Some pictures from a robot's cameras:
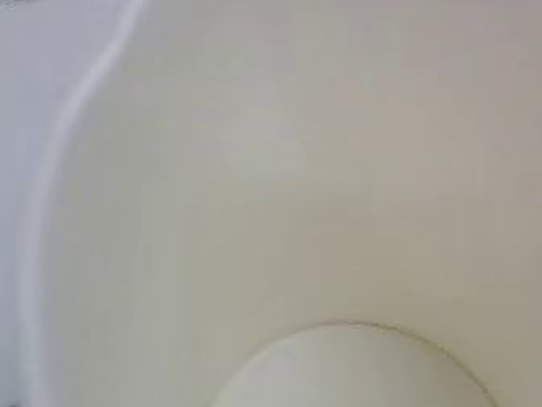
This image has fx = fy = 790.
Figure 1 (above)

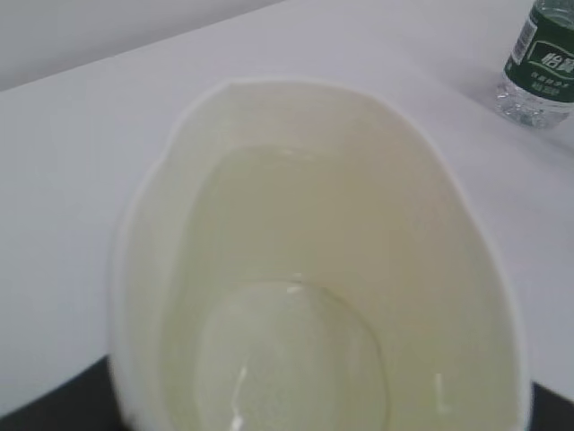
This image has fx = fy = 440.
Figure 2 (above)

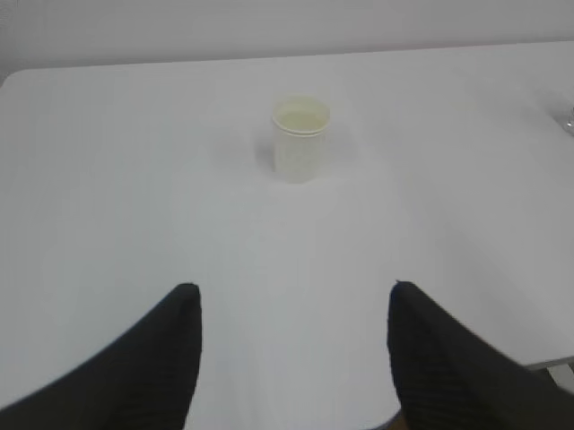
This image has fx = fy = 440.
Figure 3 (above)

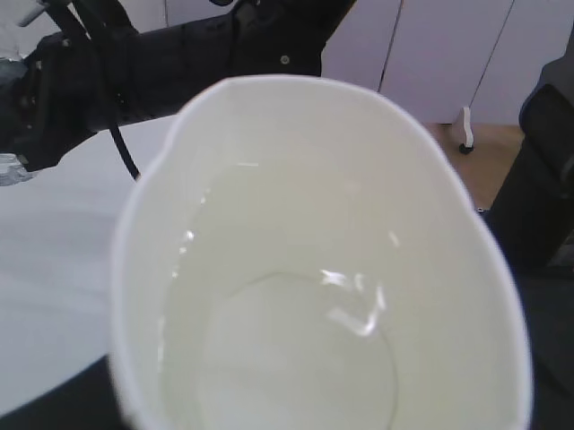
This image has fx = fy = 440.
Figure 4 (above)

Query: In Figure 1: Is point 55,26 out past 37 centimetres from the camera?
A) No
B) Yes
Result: B
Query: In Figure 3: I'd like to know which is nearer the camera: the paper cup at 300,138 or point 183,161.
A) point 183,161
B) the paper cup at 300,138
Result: B
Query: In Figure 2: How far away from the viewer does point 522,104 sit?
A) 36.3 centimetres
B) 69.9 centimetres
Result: A
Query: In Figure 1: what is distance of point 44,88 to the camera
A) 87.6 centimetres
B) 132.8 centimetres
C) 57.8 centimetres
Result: C
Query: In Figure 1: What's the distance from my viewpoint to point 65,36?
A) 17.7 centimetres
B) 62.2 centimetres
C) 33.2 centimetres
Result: B
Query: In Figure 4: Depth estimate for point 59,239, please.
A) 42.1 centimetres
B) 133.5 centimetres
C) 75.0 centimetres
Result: A
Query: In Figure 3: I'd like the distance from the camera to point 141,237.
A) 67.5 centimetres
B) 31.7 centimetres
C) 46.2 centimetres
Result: C
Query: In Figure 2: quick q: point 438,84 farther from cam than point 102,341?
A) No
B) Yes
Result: B
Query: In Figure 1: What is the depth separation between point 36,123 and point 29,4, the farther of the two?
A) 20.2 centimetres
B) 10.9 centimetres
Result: B
